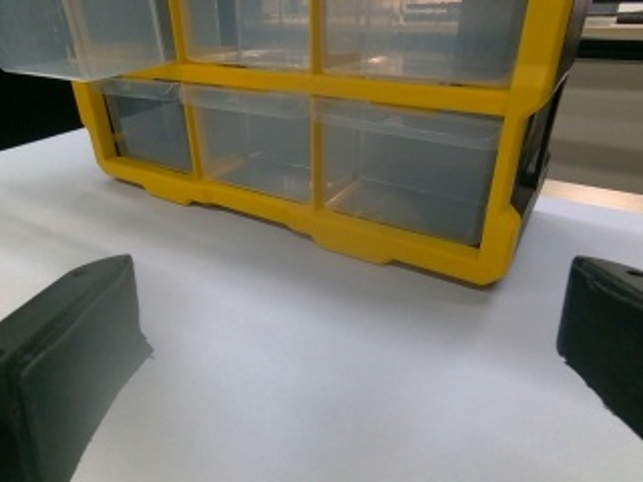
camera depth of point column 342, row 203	31.6 centimetres
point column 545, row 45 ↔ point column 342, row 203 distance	15.6 centimetres
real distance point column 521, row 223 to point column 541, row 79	8.7 centimetres
